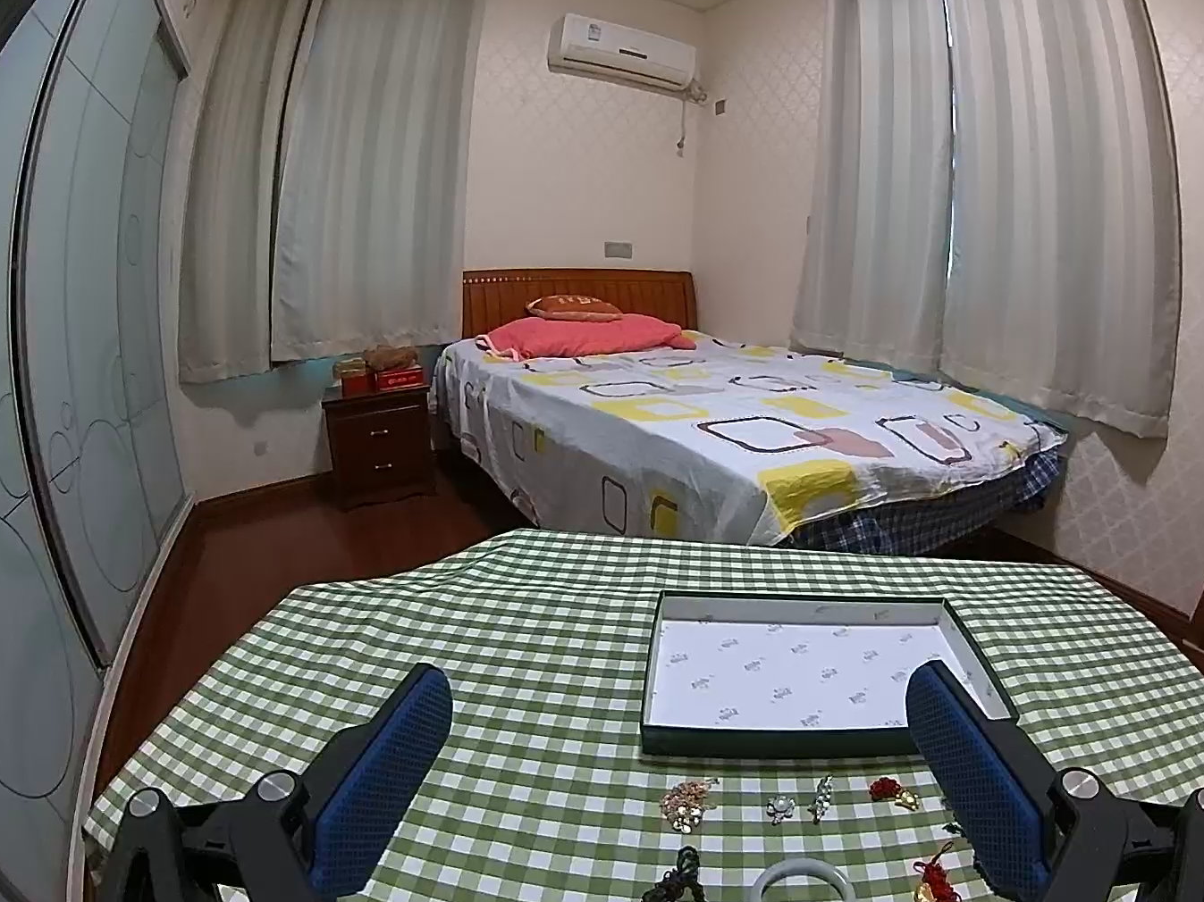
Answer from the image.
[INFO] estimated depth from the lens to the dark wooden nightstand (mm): 2026
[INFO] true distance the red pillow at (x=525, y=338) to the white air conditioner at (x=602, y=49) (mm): 1740
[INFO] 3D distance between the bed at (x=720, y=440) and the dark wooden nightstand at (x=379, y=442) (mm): 1669
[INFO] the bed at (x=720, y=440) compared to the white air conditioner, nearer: bed
